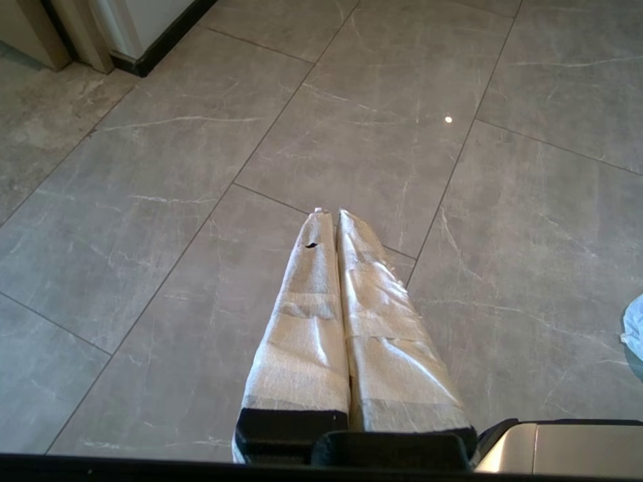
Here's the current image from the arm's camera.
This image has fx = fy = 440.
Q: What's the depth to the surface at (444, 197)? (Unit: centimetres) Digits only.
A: 92.4
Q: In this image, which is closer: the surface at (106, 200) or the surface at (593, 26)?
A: surface at (106, 200)
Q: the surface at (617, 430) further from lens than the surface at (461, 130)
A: No.
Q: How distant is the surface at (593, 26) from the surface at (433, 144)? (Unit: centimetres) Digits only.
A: 65.1
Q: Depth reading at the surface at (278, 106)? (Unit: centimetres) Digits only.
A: 103.0
